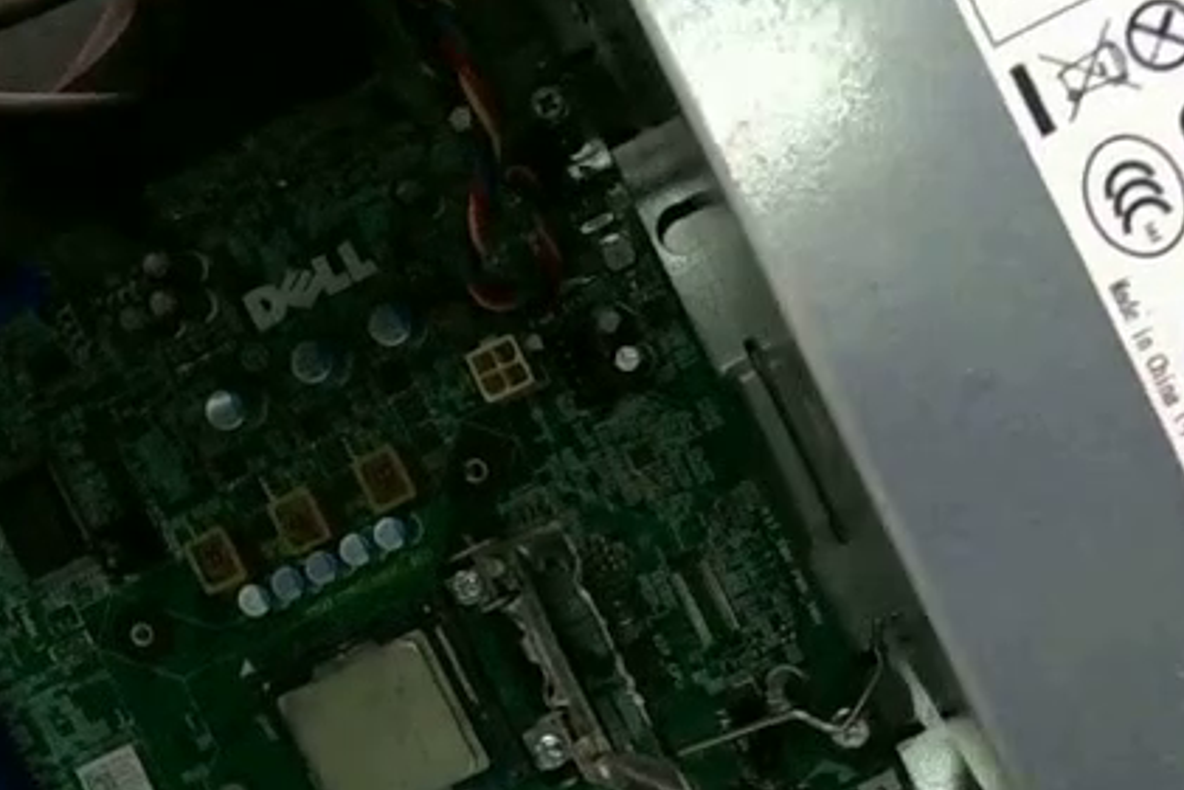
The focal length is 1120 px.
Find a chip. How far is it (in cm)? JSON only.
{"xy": [378, 723], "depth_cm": 21.4}
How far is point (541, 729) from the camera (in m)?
0.22
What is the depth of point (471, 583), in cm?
21.6
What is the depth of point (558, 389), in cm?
21.5
